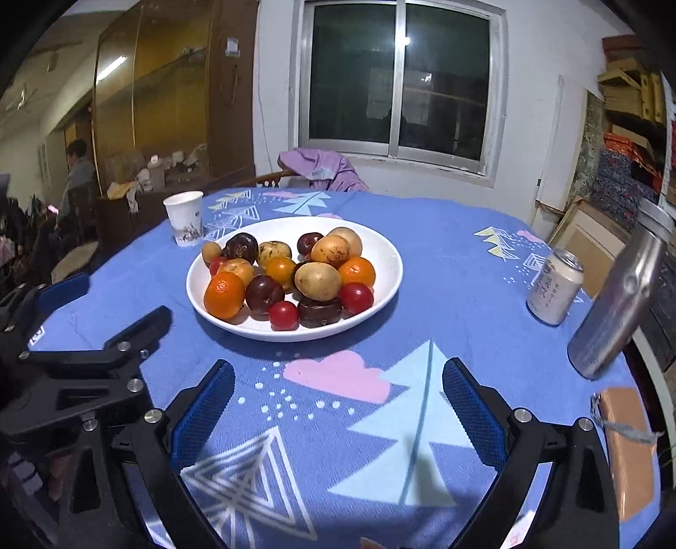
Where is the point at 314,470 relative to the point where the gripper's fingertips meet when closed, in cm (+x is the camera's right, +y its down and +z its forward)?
(-1.8, 9.0, 1.9)

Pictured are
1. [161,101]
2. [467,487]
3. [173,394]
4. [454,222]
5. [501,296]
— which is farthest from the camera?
[161,101]

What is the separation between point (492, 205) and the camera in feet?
4.033

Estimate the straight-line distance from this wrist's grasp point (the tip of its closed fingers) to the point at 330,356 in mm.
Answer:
107

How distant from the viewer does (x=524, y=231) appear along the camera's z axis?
18.94 inches

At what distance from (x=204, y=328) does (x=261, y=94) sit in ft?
4.862

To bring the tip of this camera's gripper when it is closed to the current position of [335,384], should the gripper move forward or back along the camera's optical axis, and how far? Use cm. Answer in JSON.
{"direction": "forward", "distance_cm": 7.9}

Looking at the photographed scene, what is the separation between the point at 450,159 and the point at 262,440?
1.551 meters

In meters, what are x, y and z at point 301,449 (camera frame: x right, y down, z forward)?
(-0.027, 0.117, 0.161)

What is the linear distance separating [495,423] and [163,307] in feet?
0.553

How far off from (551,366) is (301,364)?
27.5 centimetres

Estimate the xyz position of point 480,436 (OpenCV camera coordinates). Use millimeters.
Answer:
(49, 52, 70)

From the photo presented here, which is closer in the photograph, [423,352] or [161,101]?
[423,352]

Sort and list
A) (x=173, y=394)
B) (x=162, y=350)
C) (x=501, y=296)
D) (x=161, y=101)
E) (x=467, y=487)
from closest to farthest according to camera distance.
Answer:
1. (x=467, y=487)
2. (x=173, y=394)
3. (x=162, y=350)
4. (x=501, y=296)
5. (x=161, y=101)

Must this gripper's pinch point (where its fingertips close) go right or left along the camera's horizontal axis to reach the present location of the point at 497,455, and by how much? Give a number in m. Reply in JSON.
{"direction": "right", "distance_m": 0.047}

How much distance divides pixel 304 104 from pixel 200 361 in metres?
1.559

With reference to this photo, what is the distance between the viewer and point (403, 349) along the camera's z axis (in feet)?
0.792

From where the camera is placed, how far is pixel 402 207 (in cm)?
55.3

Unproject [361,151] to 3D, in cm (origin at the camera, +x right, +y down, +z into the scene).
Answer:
(12.5, -80.1, 137.7)

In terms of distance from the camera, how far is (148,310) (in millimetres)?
262

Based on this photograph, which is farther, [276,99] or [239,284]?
[276,99]

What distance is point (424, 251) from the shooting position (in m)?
0.397

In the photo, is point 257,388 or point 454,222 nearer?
point 257,388

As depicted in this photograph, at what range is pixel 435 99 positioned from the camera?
1094 millimetres

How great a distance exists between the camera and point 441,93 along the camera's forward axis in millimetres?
1062

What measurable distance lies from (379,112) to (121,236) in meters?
1.719

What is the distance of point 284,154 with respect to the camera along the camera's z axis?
43.83 inches
